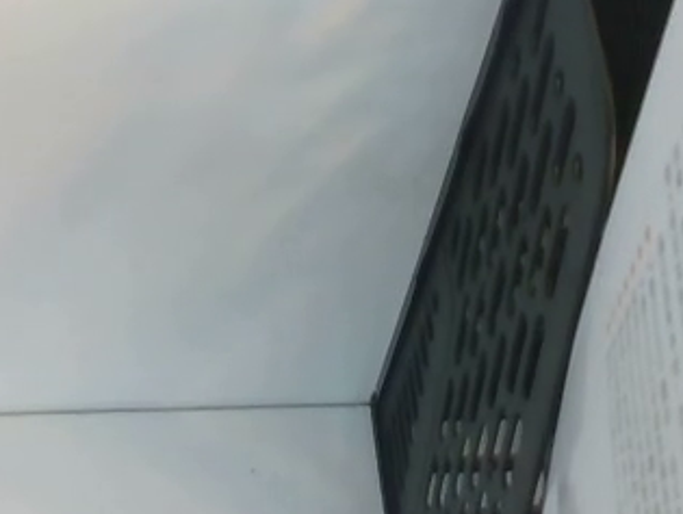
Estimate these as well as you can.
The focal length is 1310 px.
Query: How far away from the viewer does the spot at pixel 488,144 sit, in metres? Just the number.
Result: 0.369
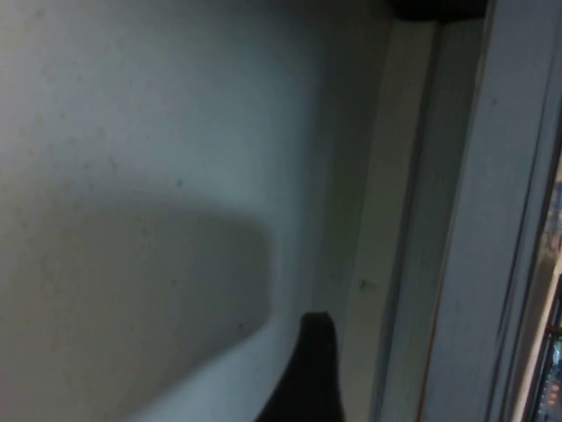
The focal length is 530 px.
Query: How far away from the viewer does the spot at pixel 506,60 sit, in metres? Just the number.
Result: 0.104
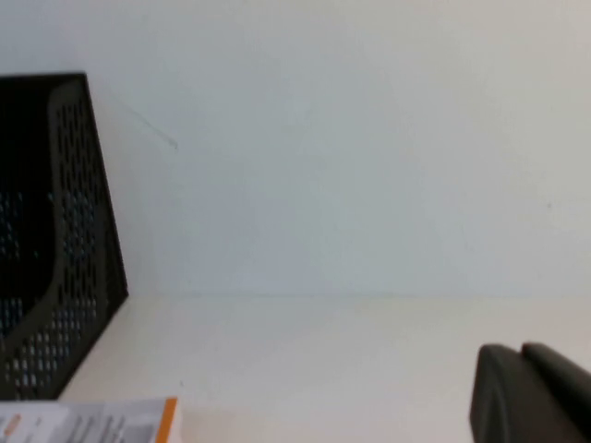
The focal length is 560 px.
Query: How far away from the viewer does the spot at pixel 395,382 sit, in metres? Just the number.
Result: 0.519
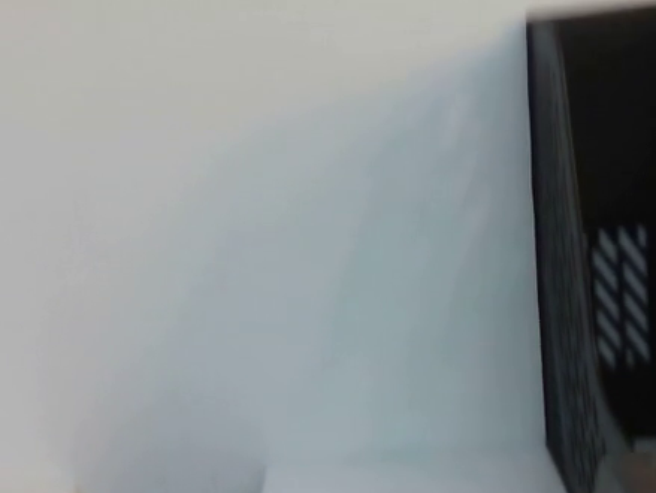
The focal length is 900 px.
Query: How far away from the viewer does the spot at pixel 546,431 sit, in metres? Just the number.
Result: 0.614
